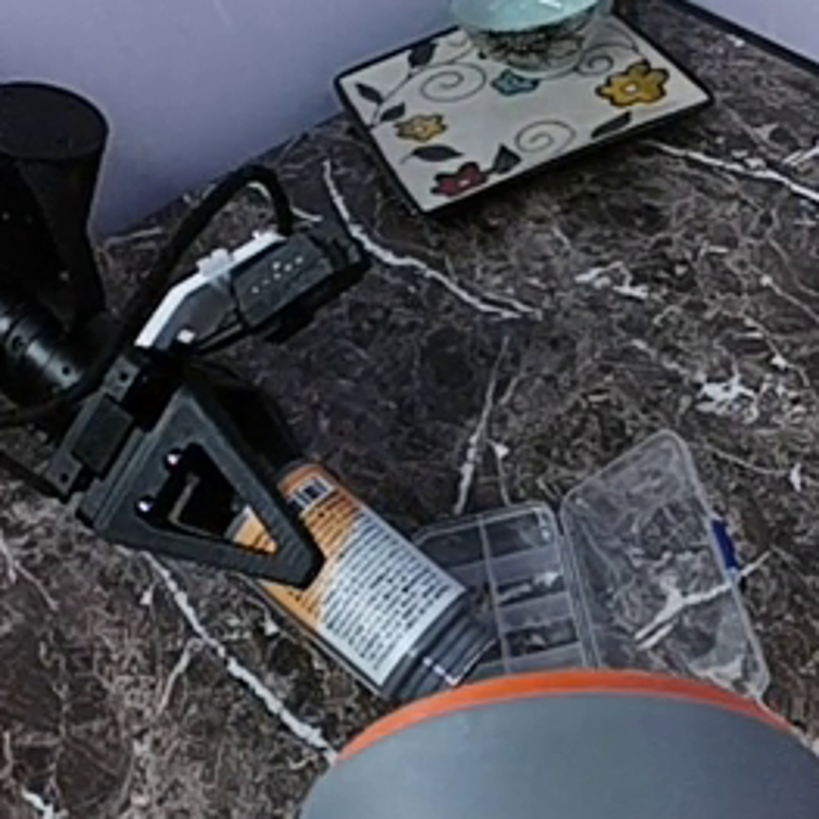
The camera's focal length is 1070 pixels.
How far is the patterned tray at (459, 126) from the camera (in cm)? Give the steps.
True span ≈ 20.7 cm
Opposite edges: (375, 149), (647, 41)
Apparent span = √((647 − 375)² + (149 − 41)²) = 293 px
Depth = focal length × true span / apparent span = 1070 × 20.7 / 293 = 75.6 cm
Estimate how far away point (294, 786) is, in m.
0.401
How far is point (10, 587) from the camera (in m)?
0.492
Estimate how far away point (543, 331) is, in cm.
57.0
